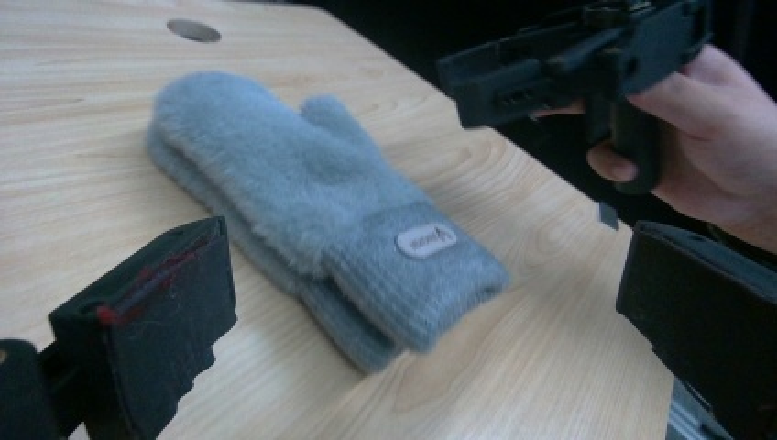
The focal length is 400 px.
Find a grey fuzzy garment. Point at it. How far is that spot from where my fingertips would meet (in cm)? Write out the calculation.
Where the fingertips would meet: pixel (422, 246), depth ≈ 11.4 cm
Grey fuzzy garment: pixel (343, 233), depth ≈ 20.0 cm
Ahead = object depth − fingertip depth = 20.0 − 11.4 = 8.6 cm
Right of the fingertips ≈ -3.2 cm
Down from the fingertips ≈ -0.1 cm
Distance = √(ahead² + right² + down²) = √(8.6² + (-3.2)² + (-0.1)²) = 9.2 cm
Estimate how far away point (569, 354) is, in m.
0.26
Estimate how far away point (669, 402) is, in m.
0.26
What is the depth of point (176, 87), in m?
0.24
